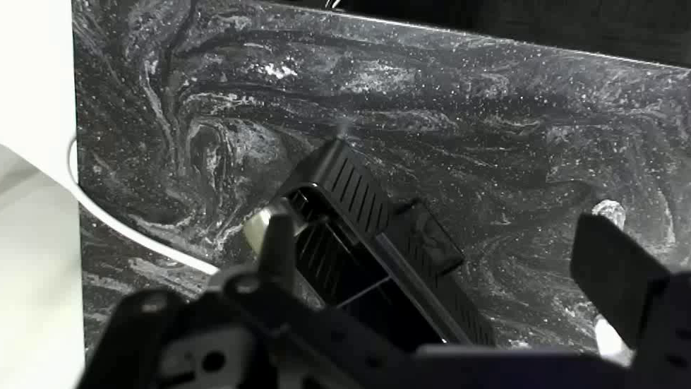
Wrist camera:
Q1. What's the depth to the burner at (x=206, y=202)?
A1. can't see any burner

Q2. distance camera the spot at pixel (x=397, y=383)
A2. 80 mm

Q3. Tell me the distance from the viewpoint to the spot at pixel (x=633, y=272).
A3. 130 mm

